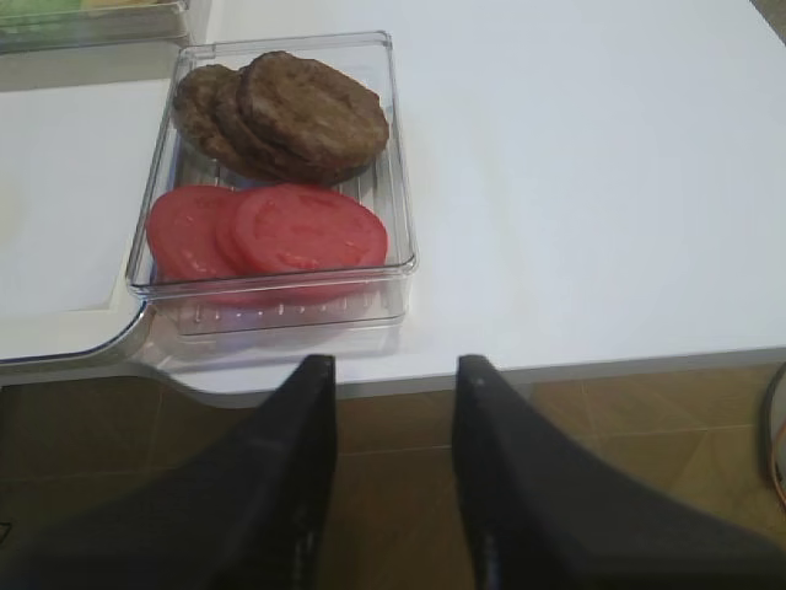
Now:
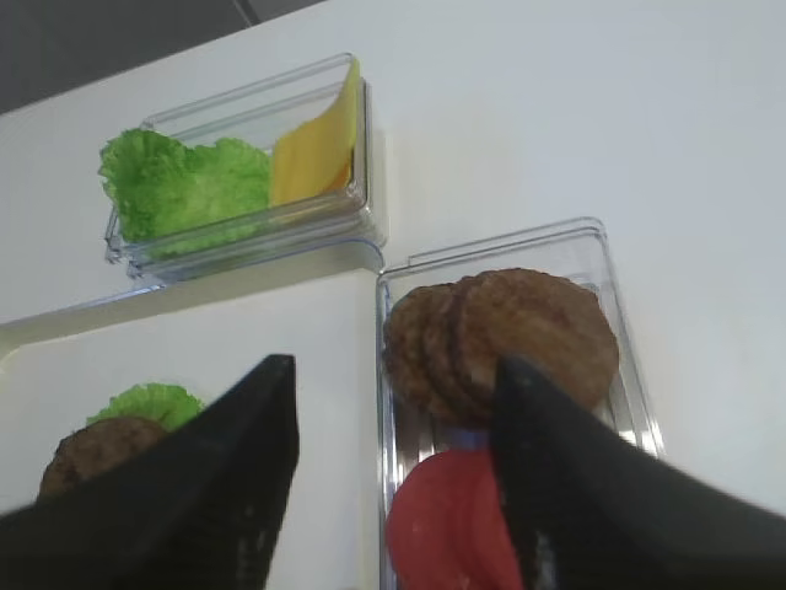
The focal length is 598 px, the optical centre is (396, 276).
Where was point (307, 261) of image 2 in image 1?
[113, 58]
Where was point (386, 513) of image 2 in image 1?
[149, 208]
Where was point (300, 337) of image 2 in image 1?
[92, 125]
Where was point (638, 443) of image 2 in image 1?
[393, 208]
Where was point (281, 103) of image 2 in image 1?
out of view
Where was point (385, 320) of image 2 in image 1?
[180, 78]
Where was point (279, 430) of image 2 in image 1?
on the gripper
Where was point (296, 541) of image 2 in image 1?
[49, 276]
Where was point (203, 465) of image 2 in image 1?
on the gripper
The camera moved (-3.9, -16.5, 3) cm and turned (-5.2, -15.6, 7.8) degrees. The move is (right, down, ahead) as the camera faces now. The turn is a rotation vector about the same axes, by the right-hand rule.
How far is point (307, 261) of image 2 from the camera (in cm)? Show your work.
Match in image 1: (113, 58)
Lens distortion: small
Corrected for the turn = (113, 58) rotated by (5.2, 15.6, -7.8) degrees = (259, 45)
Disparity in y = 45 - 261 = -216 px
Pixels from centre = 45 - 276 = -231 px
Depth = (focal length · move down - pixels from centre · move ahead) / disparity = (598 · (-16.5) - (-231) · 3) / (-216) = (-9867 - (-693)) / (-216) = -9174 / (-216) = 42.5 cm
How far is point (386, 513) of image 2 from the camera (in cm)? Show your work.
Match in image 1: (149, 208)
Lens distortion: small
Corrected for the turn = (149, 208) rotated by (5.2, 15.6, -7.8) degrees = (312, 181)
Disparity in y = 181 - 513 = -332 px
Pixels from centre = 181 - 276 = -95 px
Depth = (focal length · move down - pixels from centre · move ahead) / disparity = (598 · (-16.5) - (-95) · 3) / (-332) = (-9867 - (-285)) / (-332) = -9582 / (-332) = 28.9 cm
